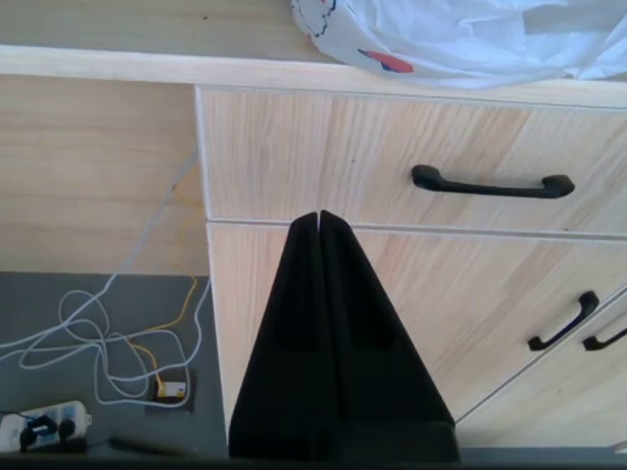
the power strip at pixel (47, 424) camera distance - 34.8 inches
distance from camera to the bag at pixel (485, 31) - 8.8 inches
the surface at (207, 212)/the surface at (416, 51) farther from lens - the surface at (207, 212)
the surface at (613, 46) depth (from camera) - 9.5 inches
farther from camera (the surface at (90, 283) vs the surface at (602, 161)) - the surface at (90, 283)
camera depth of the surface at (231, 128) - 11.2 inches
